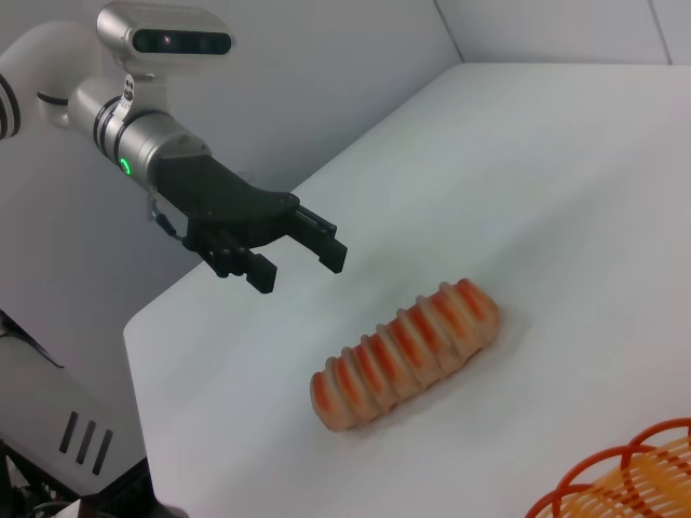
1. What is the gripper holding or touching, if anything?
Nothing
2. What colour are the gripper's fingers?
Black
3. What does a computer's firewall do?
It monitors network traffic and blocks connections that aren't allowed.
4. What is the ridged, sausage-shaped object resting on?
A white table
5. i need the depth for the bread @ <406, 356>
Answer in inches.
About 17.1 inches.
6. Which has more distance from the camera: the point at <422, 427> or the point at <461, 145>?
The point at <461, 145>.
